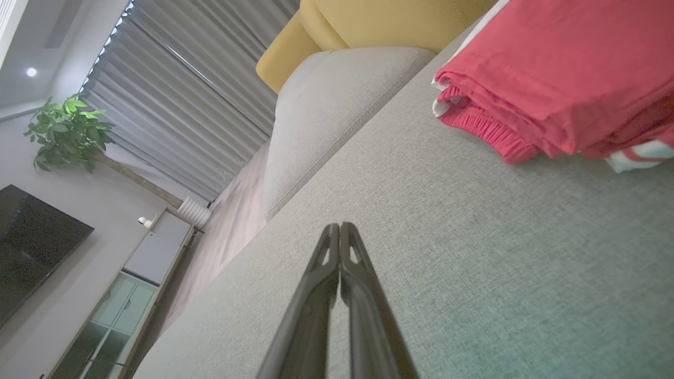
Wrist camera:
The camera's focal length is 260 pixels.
1. How far is the potted plant at 68,127 from me, looking through this camera? Reply in plain English.
It's roughly 2.419 meters from the lens.
2. Between the spot at 172,63 and the spot at 507,119, which is at greater depth? Reply in plain English.
The spot at 172,63 is the more distant one.
3. ok so the spot at 405,16 and the spot at 414,267, which one is further away from the camera in this shot
Reply in plain English.
It's the spot at 405,16.
